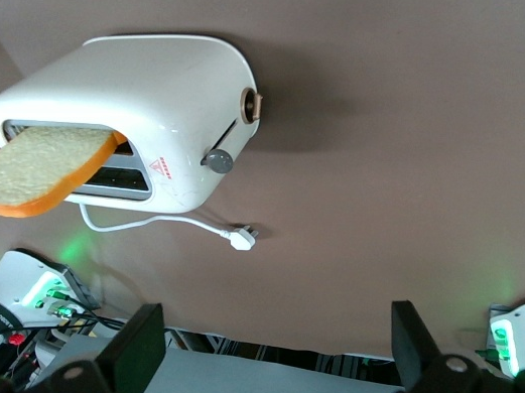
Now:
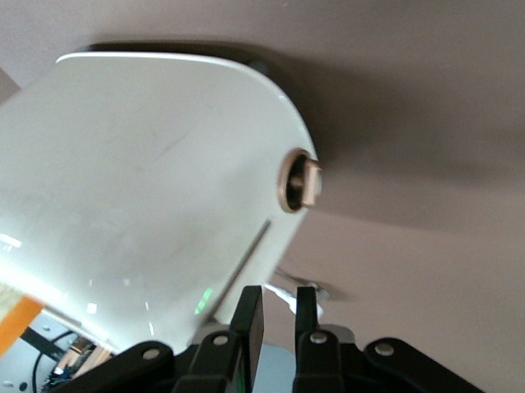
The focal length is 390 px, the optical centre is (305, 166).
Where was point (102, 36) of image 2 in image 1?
[115, 30]
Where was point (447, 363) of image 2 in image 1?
[346, 283]
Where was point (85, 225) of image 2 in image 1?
[153, 94]
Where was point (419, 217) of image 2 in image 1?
[318, 141]
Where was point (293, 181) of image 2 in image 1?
[248, 105]
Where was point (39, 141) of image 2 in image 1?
[104, 70]
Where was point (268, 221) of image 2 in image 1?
[235, 121]
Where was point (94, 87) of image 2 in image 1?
[128, 50]
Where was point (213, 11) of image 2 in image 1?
[204, 13]
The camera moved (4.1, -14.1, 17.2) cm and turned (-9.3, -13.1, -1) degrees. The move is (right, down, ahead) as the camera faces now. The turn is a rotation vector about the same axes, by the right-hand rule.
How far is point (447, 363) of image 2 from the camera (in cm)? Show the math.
Same point in image 1: (346, 283)
Lens distortion: small
Corrected for the turn = (346, 283) rotated by (9.3, 13.1, 1) degrees = (435, 222)
Shift in y = 222 − 363 = -141 px
Pixels from centre = 222 − 166 = 56 px
Depth = (focal length × move down − pixels from centre × move ahead) ÷ shift = (390 × (-14.1) − 56 × 17.2) ÷ (-141) = (-5499 − 963.2) ÷ (-141) = -6462.2 ÷ (-141) = 45.8 cm
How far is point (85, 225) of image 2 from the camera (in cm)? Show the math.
Same point in image 1: (153, 94)
Lens distortion: small
Corrected for the turn = (153, 94) rotated by (9.3, 13.1, 1) degrees = (247, 30)
Shift in y = 30 − 225 = -195 px
Pixels from centre = 30 − 166 = -136 px
Depth = (focal length × move down − pixels from centre × move ahead) ÷ shift = (390 × (-14.1) − (-136) × 17.2) ÷ (-195) = (-5499 − (-2339.2)) ÷ (-195) = -3159.8 ÷ (-195) = 16.2 cm
